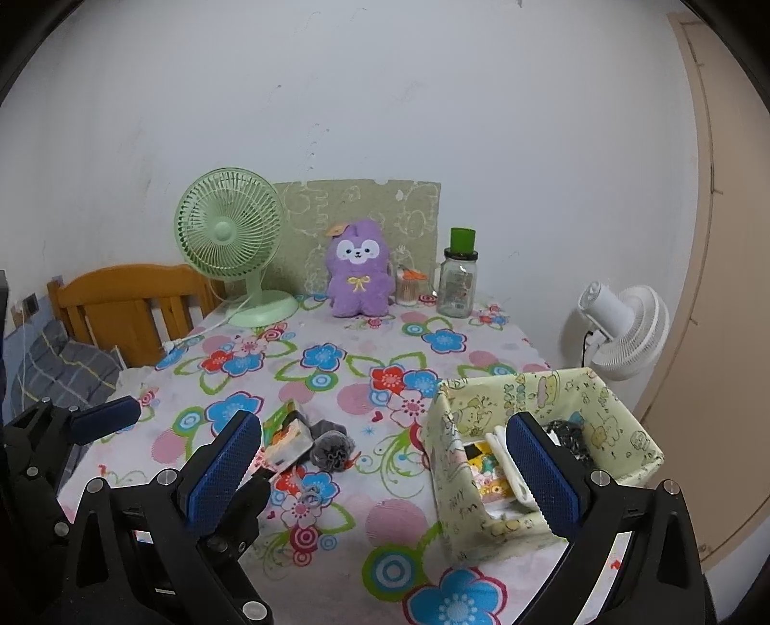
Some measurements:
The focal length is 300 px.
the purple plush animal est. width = 12.6 centimetres.
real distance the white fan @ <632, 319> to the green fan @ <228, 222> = 93.6 centimetres.
